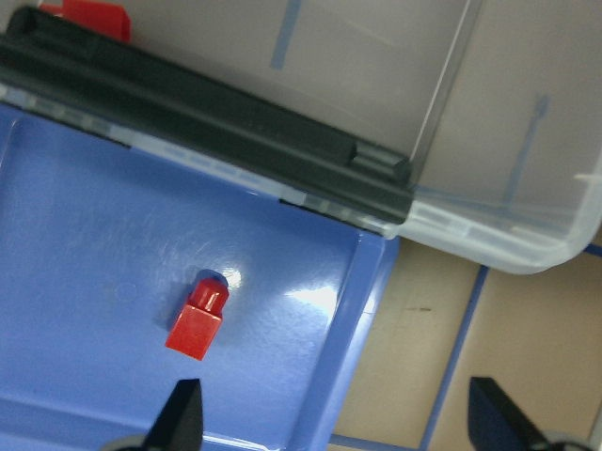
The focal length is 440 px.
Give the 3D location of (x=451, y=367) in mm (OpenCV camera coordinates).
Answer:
(139, 136, 413)

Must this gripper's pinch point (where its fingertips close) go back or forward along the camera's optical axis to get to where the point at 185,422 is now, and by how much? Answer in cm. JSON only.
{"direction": "back", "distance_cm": 3.6}

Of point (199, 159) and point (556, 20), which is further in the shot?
point (556, 20)

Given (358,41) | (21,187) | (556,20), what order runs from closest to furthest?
(21,187) < (358,41) < (556,20)

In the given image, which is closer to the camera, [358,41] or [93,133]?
[93,133]

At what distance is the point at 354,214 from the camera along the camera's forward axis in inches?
7.84

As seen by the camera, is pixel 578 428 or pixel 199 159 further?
pixel 578 428

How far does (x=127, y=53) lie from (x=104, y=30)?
14.1 centimetres

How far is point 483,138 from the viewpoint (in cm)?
39.1

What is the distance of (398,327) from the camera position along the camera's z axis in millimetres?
397

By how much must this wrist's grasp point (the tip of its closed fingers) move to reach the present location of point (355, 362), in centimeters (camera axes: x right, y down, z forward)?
(3.0, 5.7, 20.6)

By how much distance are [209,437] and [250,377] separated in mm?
63

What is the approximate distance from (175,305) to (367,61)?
0.257 meters

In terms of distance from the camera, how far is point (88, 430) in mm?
344

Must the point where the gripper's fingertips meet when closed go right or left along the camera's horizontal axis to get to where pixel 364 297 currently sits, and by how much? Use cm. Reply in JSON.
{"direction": "right", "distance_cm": 3.8}

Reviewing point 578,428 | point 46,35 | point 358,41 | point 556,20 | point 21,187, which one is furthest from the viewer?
point 578,428

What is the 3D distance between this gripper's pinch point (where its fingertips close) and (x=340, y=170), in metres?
0.088

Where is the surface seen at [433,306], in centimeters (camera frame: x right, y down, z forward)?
(11.8, 7.5, 40.1)

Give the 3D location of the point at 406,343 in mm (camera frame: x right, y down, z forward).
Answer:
(94, 109, 400)

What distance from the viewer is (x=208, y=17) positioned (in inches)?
13.14

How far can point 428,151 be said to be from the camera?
0.382 m

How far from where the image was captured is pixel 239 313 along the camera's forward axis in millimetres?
367

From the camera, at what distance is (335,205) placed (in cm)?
19.5

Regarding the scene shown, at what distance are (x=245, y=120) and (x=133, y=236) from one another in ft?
0.658

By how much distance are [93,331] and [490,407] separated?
31.3 centimetres

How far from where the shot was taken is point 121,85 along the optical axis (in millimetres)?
171

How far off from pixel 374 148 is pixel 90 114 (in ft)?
0.397
